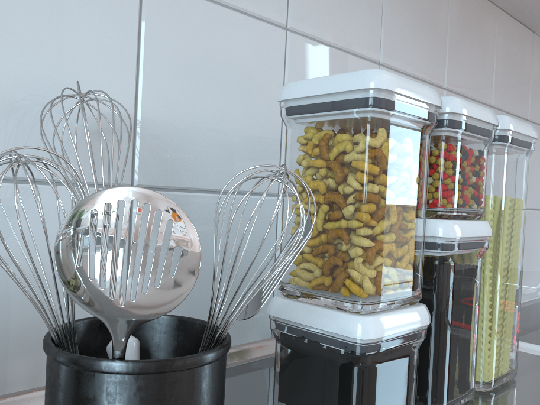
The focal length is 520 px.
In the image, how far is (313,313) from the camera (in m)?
0.37

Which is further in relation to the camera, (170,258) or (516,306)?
(516,306)

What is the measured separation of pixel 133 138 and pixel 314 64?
0.86ft

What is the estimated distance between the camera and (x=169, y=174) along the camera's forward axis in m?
0.48

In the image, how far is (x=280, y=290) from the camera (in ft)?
1.31

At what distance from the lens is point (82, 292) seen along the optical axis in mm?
209

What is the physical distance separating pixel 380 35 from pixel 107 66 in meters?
0.42

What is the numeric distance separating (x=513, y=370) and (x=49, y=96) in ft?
1.66

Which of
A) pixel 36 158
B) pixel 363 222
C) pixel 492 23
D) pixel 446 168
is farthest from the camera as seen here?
pixel 492 23

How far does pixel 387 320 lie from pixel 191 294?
214 millimetres

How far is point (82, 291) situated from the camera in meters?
0.21

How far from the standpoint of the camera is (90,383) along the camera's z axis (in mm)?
229

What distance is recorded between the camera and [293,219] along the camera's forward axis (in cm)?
39

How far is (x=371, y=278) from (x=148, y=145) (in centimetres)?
23

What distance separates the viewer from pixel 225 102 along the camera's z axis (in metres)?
0.53

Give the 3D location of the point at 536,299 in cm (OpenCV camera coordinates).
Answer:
(53, 19, 106)

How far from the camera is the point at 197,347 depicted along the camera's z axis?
0.31 m

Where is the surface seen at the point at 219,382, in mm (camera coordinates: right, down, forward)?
(-25, 90, 260)

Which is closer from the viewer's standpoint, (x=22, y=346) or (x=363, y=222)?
(x=363, y=222)

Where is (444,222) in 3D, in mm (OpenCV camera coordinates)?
(138, 15, 421)

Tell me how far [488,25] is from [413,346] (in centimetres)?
77

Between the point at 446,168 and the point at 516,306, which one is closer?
the point at 446,168

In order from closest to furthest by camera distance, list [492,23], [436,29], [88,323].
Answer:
[88,323]
[436,29]
[492,23]
